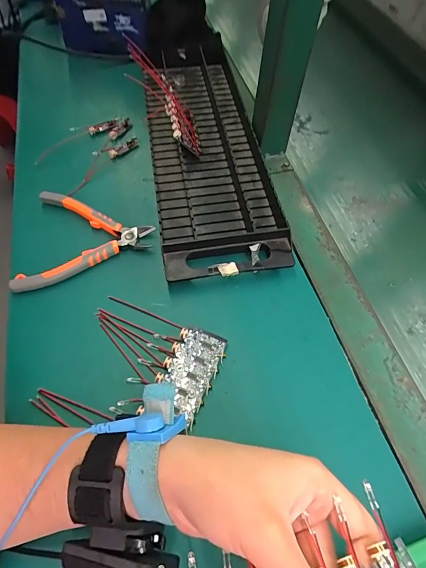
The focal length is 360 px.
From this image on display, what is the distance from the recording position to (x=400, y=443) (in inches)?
11.76

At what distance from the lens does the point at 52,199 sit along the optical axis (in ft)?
1.426

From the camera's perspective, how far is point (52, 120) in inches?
28.48

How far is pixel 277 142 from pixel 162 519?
0.419 meters

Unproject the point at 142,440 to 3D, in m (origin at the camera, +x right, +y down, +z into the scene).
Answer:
(-0.038, 0.085, 0.195)

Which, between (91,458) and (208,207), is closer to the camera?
(91,458)

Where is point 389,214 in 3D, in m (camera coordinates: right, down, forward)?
(0.219, -0.086, 0.445)

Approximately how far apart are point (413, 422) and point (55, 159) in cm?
50.4

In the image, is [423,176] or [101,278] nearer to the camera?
[101,278]

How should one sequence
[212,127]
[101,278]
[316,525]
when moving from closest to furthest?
[316,525] → [101,278] → [212,127]

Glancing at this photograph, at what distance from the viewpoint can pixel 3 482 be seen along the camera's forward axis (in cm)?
21.4

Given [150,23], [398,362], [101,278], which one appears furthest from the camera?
[150,23]

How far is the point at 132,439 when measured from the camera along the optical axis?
0.198 metres

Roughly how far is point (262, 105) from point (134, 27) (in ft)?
0.900

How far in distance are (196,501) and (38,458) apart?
0.358ft

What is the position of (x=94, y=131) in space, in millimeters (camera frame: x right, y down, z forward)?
(-161, -206, 485)

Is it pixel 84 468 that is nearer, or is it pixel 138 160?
pixel 84 468

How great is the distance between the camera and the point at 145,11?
0.532 m

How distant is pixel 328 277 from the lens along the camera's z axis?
383 millimetres

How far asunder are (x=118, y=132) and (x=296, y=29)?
0.257 metres

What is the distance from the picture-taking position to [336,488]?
0.184 metres

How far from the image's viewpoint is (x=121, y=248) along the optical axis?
15.46 inches

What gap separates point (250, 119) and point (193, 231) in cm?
17.4
